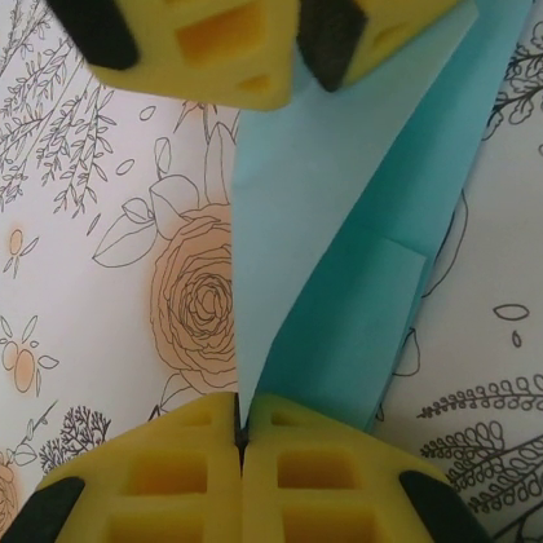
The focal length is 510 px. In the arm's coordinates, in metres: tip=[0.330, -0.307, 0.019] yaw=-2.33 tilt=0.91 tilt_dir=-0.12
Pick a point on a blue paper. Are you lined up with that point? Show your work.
Blue paper: pixel (405, 206)
Going straight down, the gripper lands at: (262, 414)
Offset right in the picture ≈ 0.033 m
Offset up in the picture ≈ 0.035 m
Picture right, in the arm's axes = (cos(yaw), sin(yaw)) = (cos(-2.33), sin(-2.33)) = (-0.688, -0.725)
Picture up, in the arm's axes = (-sin(yaw), cos(yaw)) = (0.725, -0.688)
Move = offset right · picture right + offset up · picture up = 0.033 · (-0.688, -0.725) + 0.035 · (0.725, -0.688) = (0.003, -0.048) m
New position = tip + move = (0.330, -0.307) + (0.003, -0.048) = (0.333, -0.355) m
Distance to move = √(0.003² + (-0.048)²) = 0.048 m
Lined up (within 0.02 m)? 0.048 ≥ 0.02, so no
